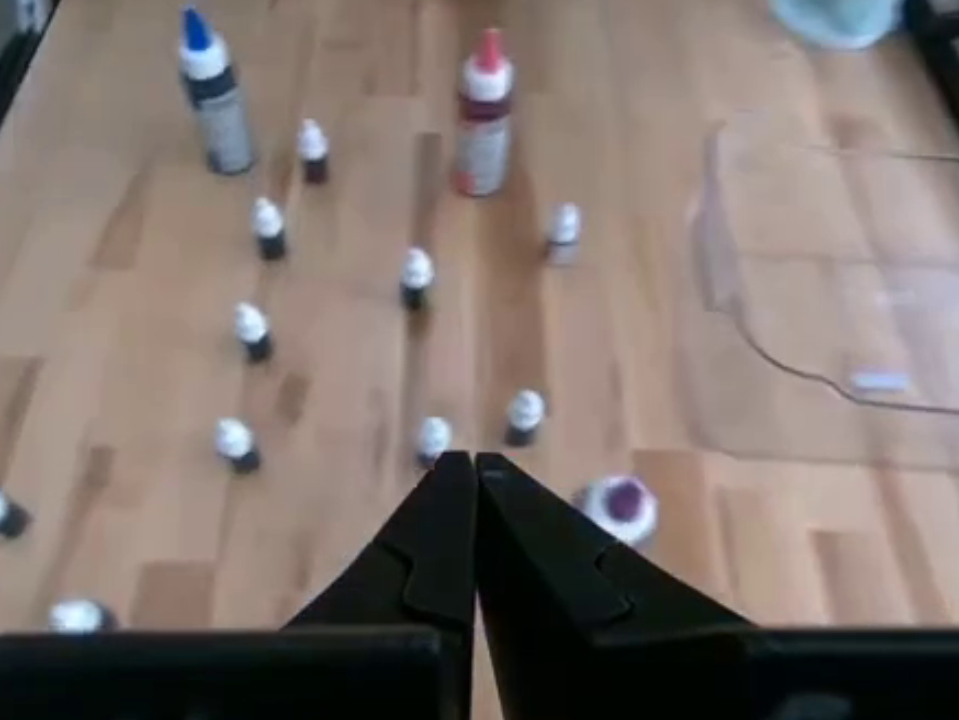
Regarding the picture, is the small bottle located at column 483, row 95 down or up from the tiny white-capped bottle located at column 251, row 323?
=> up
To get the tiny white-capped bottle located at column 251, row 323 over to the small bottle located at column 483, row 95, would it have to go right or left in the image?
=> right
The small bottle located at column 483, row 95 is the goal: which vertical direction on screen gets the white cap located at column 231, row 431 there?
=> up
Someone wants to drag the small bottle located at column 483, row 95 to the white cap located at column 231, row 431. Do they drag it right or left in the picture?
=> left
